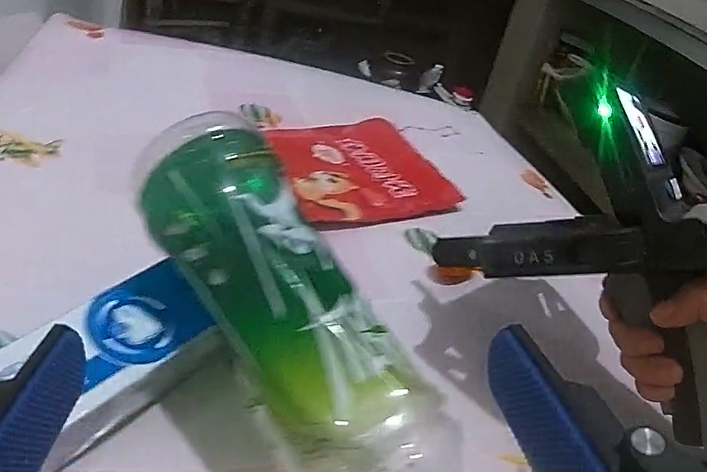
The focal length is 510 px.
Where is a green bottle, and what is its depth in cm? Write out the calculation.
Pixel: (282, 299)
Opposite edges: (260, 400), (388, 330)
Span in pixels = sqrt((388 - 260)^2 + (400 - 330)^2) = 146 px
True span: about 5.3 cm
Distance from the camera = focal length * true span / span in pixels = 510 * 5.3 / 146 = 18.5 cm
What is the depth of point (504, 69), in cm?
113.7
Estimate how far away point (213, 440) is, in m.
0.20
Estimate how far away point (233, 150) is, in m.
0.21
